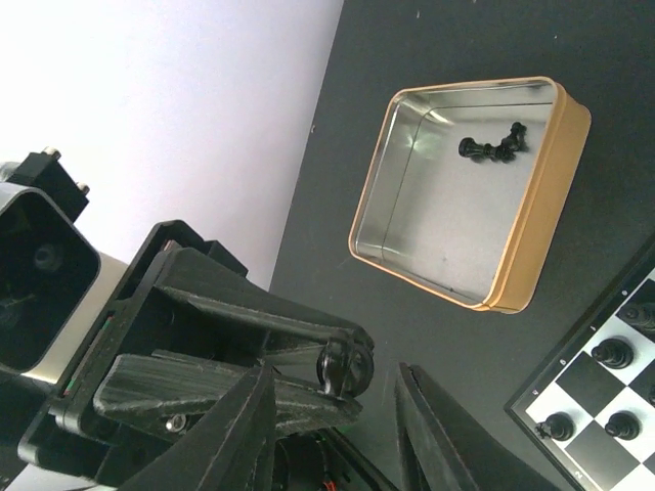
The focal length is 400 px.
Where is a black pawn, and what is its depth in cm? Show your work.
Position in the image: (615, 353)
Edges: (607, 365), (620, 339)
Size in the image = √((620 - 607)² + (365 - 339)²) = 29 px
Physical size ≈ 1.8 cm
Depth = focal length × physical size / size in the image = 400 × 1.8 / 29 = 24.8 cm
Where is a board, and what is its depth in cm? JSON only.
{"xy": [574, 386], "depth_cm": 27.5}
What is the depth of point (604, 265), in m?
0.29
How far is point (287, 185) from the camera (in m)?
0.74
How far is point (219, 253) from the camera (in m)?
0.20
